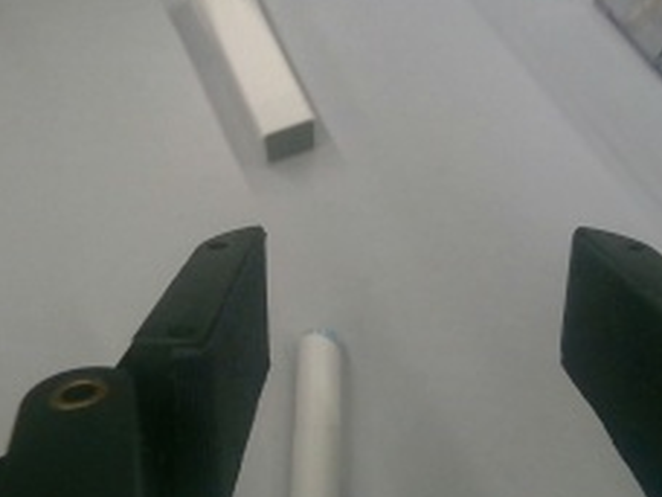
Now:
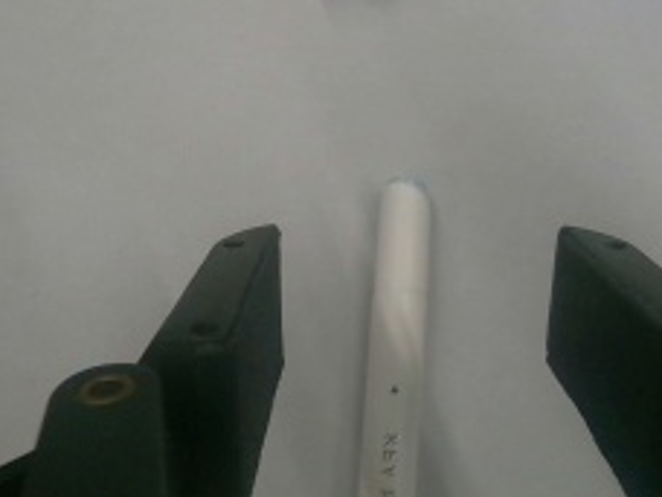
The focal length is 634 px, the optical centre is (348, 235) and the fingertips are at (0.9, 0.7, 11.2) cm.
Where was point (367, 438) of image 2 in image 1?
out of view
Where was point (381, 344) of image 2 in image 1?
[301, 478]
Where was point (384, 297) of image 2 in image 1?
[303, 434]
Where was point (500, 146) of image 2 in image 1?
[402, 294]
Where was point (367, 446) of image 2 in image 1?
out of view
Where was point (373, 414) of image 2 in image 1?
out of view
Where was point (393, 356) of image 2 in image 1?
[312, 487]
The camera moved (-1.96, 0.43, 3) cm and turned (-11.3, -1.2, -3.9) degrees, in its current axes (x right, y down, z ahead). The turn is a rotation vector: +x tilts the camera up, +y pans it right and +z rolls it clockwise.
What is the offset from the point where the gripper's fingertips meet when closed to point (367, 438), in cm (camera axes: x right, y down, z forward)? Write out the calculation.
Match in image 1: out of view, so can't triangulate
Depth by eye ≈ 14.2 cm
Right of the camera = (x − centre x) × depth / focal length = (367 − 348) × 14.2 / 634 = 0.4 cm
Down from the camera = (y − centre y) × depth / focal length = (438 − 235) × 14.2 / 634 = 4.5 cm
From the fingertips = (right, down, depth) − fingertips = (0.4, 4.5, 14.2) − (0.9, 0.7, 11.2) = (-0.5, 3.8, 3.0) cm
If I closed now, would that point be between the fingertips? no
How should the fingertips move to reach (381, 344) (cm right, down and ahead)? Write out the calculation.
Match in image 1: (301, 478)
Lens distortion: small
With the camera's turn undone = (301, 478) rotated by (11.3, 1.2, 3.9) degrees = (305, 340)
Parallax in x = 305 − 381 = -76 px
Pixels from centre = 305 − 348 = -43 px
Depth = (focal length × move right − pixels from centre × move ahead) / parallax = (634 × (-1.96) − (-43) × 3) / (-76) = (-1242.64 − (-129)) / (-76) = -1113.64 / (-76) = 14.7 cm
Right of the camera = (x − centre x) × depth / focal length = (381 − 348) × 14.7 / 634 = 0.8 cm
Down from the camera = (y − centre y) × depth / focal length = (344 − 235) × 14.7 / 634 = 2.5 cm
From the fingertips = (right, down, depth) − fingertips = (0.8, 2.5, 14.7) − (0.9, 0.7, 11.2) = (-0.1, 1.8, 3.5) cm
If I closed now, would that point be between the fingertips? no
